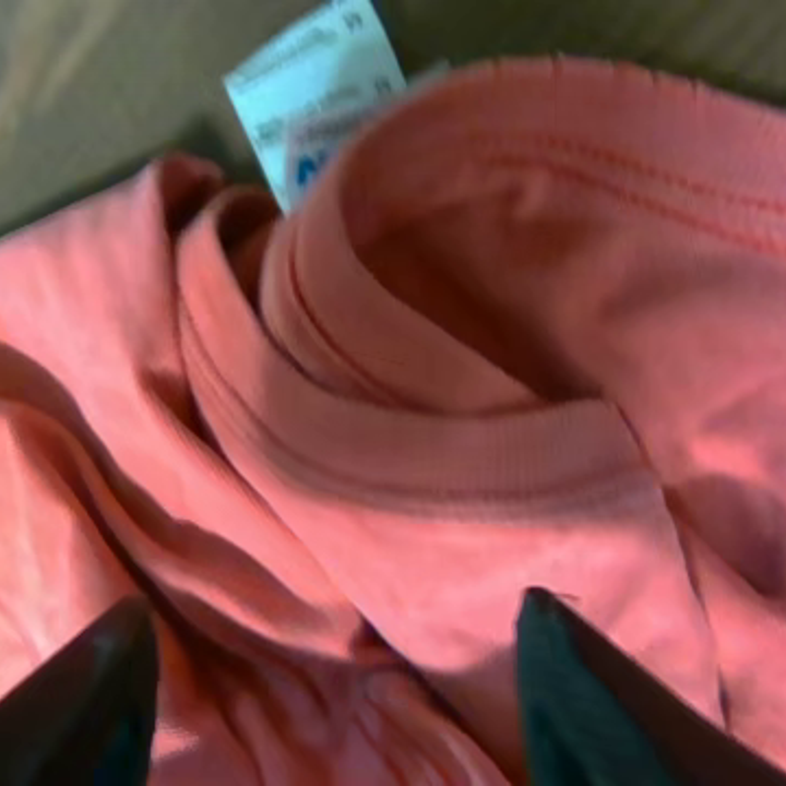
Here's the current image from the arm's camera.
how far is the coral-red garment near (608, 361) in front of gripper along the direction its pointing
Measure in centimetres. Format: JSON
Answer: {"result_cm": 5.5}
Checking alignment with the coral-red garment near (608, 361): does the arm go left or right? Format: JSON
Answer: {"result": "right"}
